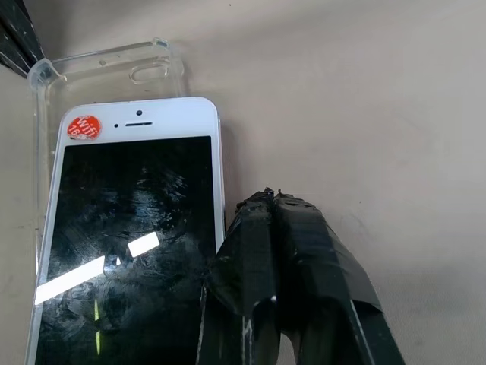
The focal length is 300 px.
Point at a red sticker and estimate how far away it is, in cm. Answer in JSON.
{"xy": [85, 127], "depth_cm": 11.4}
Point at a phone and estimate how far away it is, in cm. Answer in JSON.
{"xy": [134, 231], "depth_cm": 9.9}
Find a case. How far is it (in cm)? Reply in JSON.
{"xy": [140, 71], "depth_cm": 13.5}
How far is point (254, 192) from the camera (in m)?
0.113
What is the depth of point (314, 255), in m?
0.062
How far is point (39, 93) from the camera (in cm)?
13.0
